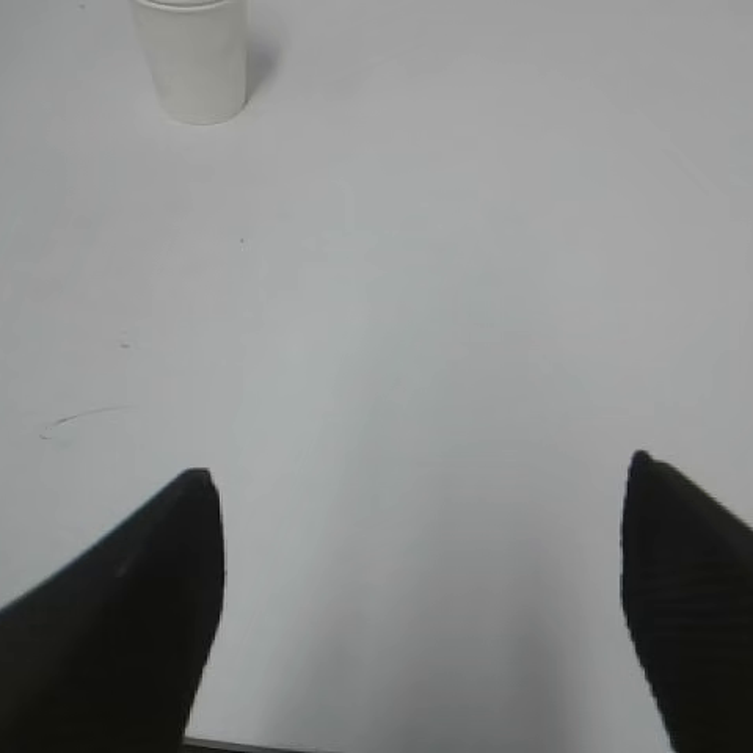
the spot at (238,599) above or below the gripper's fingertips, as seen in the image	below
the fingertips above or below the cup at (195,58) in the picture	below
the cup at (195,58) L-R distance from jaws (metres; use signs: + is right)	-0.122
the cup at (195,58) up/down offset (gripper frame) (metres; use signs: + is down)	-0.041
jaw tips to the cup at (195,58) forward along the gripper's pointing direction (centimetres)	37.0
